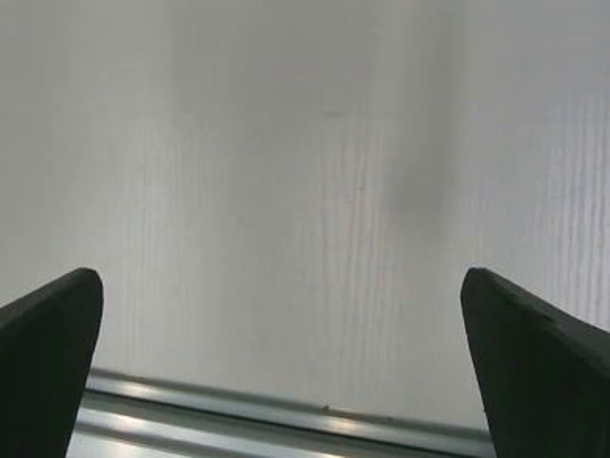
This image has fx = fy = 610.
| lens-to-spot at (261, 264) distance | 36.1 centimetres |
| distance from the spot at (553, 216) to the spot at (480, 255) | 4.2 centimetres |
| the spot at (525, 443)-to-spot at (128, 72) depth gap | 24.8 centimetres |
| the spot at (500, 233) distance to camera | 32.3 centimetres |
